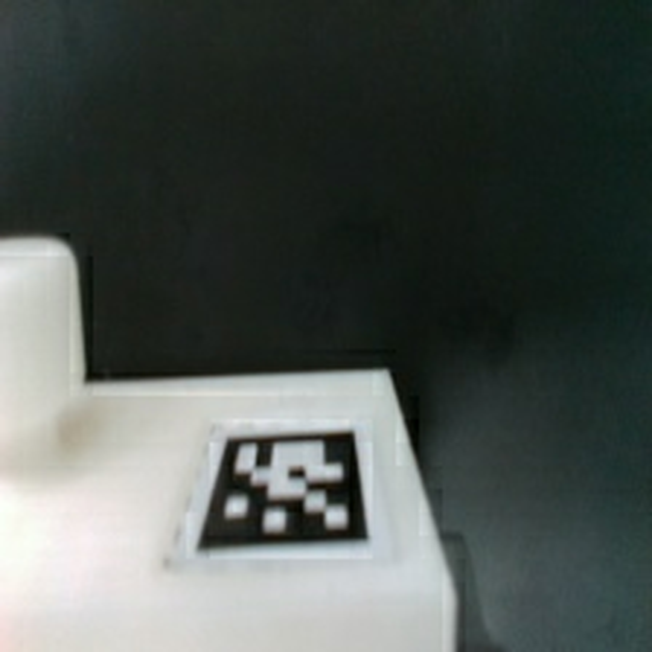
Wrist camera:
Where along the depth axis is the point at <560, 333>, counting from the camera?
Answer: I'd say 0.091 m.
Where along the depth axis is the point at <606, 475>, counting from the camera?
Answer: I'd say 0.096 m.
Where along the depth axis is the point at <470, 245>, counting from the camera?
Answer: I'd say 0.088 m.
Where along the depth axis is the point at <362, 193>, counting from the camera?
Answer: I'd say 0.086 m.
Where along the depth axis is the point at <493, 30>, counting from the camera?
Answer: I'd say 0.082 m.
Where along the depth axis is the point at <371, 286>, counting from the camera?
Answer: I'd say 0.088 m.
